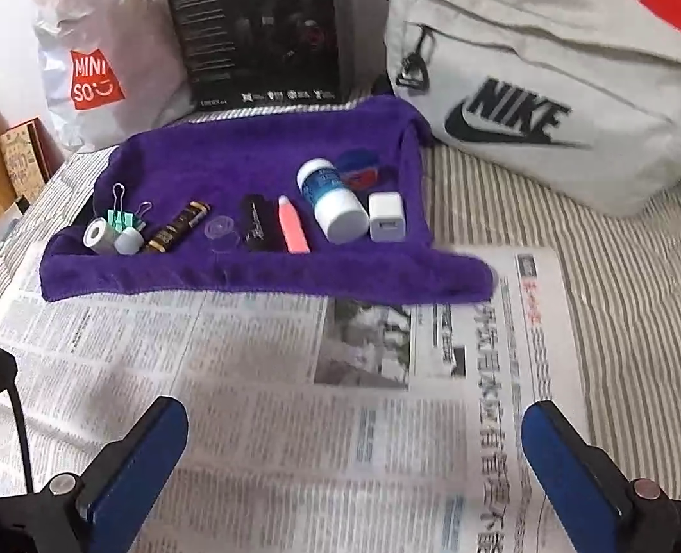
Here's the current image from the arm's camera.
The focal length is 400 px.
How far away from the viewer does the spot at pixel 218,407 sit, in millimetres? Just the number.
236

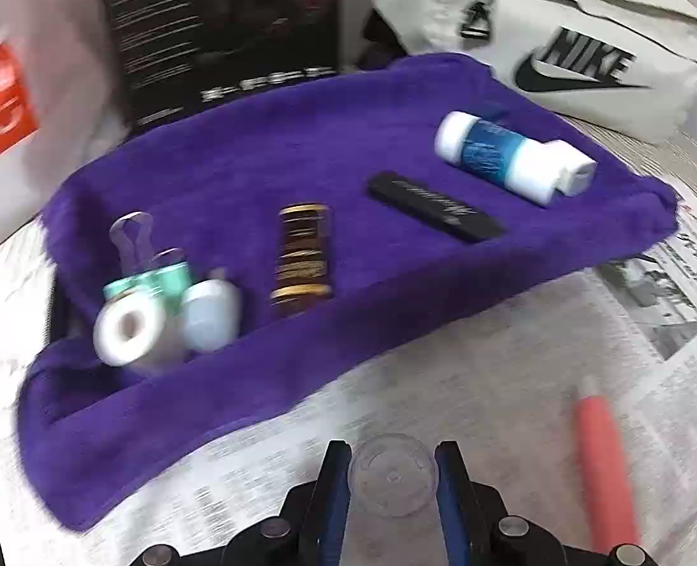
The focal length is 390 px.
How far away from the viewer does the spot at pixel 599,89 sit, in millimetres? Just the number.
285

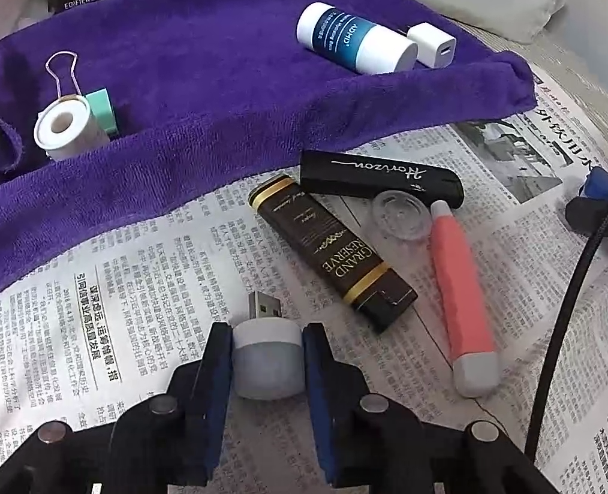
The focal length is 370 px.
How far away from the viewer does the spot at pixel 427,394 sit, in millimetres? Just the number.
120

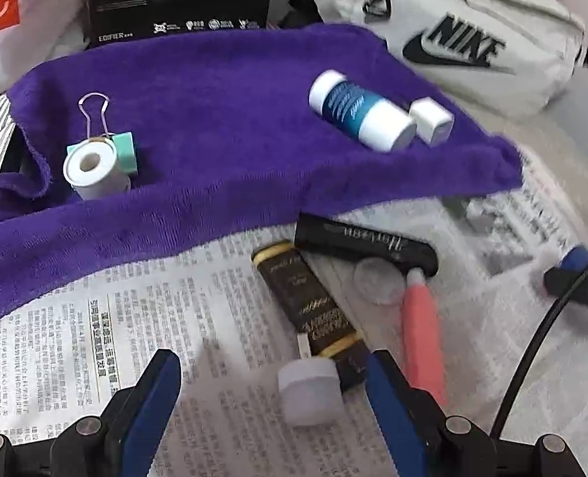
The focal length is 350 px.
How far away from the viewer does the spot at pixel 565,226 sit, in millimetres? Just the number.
247

